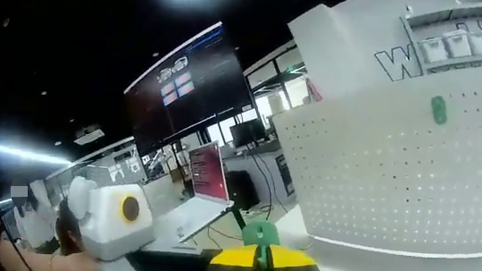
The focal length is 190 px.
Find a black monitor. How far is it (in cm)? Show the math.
Pixel: (250, 131)
Endpoints: (232, 136), (264, 128)
Apparent size = √((264 - 232)² + (136 - 128)²) = 33 px
Real size ≈ 55.0 cm
Depth = focal length × real size / apparent size = 190 × 55.0 / 33 = 316.7 cm
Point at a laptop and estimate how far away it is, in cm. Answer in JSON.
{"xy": [182, 223], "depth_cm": 67.2}
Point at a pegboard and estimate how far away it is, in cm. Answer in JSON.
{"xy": [388, 179], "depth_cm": 29.5}
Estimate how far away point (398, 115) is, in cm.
24.6
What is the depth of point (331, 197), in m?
0.414
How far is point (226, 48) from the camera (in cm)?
56.0
